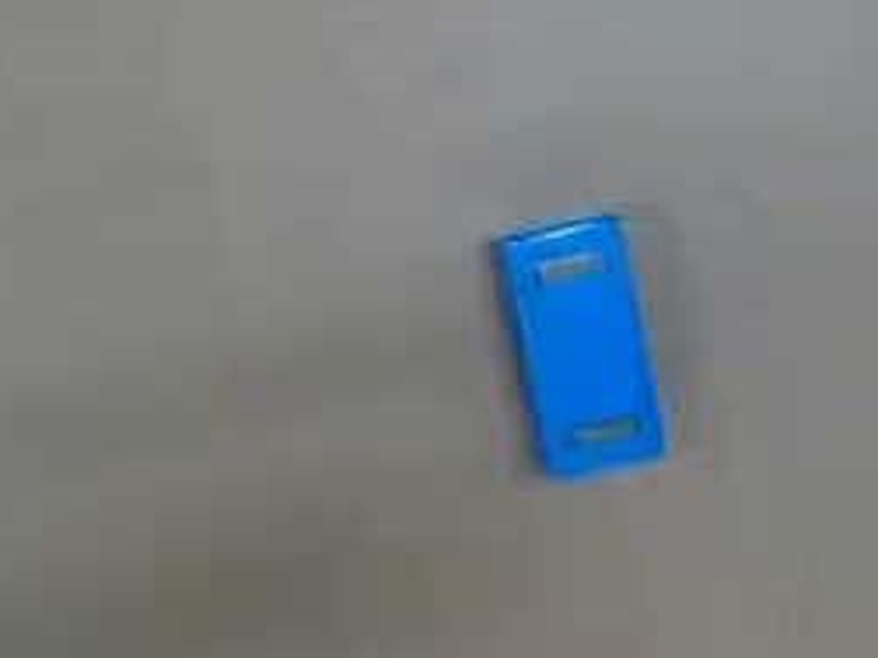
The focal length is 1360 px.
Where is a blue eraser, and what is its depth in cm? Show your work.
Location: (568, 285)
Edge pixels: (556, 227), (607, 466)
Size in pixels = sqrt((607 - 556)^2 + (466 - 227)^2) = 244 px
True size: about 10.6 cm
Depth = focal length * true size / size in pixels = 1360 * 10.6 / 244 = 59.1 cm
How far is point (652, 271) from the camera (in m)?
0.607
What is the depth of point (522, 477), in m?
0.618
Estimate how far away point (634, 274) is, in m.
0.607
